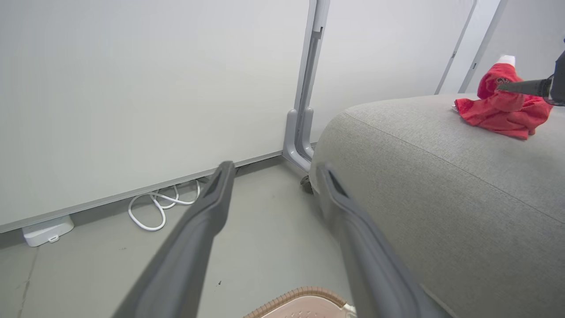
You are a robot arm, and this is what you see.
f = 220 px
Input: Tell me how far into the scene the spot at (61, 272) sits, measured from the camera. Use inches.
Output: 17.2 in.
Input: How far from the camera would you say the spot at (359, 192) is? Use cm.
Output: 46.0 cm.
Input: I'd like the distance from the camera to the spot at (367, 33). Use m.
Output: 0.784 m.
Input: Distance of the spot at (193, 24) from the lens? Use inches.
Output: 18.3 in.
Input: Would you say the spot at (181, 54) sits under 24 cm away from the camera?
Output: No.
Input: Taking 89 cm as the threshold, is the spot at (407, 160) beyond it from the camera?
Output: No.
